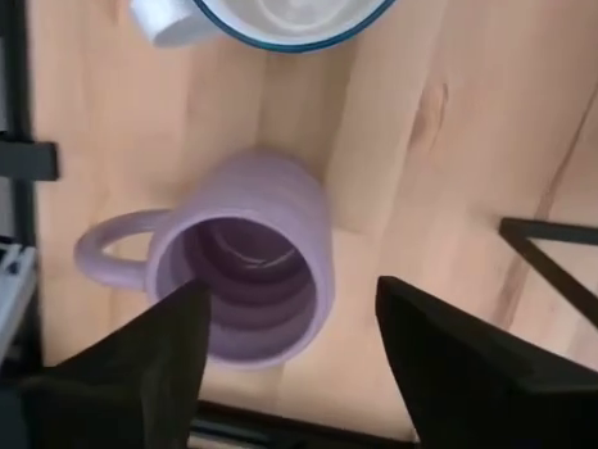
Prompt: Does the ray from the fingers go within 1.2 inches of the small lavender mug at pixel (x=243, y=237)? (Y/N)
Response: N.

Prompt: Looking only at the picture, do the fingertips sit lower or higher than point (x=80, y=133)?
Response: Lower.

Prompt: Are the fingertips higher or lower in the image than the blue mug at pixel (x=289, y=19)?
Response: Lower.

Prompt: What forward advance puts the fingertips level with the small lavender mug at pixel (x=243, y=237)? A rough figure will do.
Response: 6 inches.

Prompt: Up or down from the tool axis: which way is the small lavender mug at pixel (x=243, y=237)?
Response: Down.

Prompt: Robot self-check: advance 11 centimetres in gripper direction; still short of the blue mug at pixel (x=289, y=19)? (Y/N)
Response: N.

